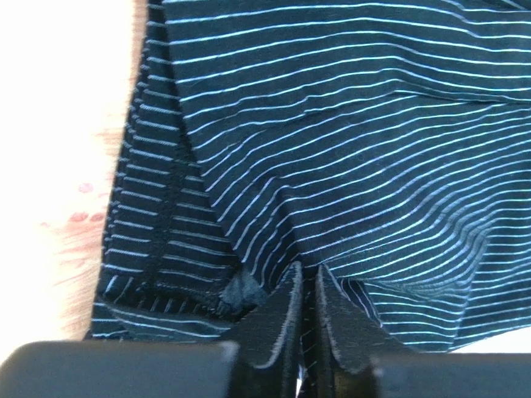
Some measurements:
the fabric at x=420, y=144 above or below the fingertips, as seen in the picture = above
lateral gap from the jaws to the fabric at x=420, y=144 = 45 millimeters right
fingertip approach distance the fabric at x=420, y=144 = 47 millimeters
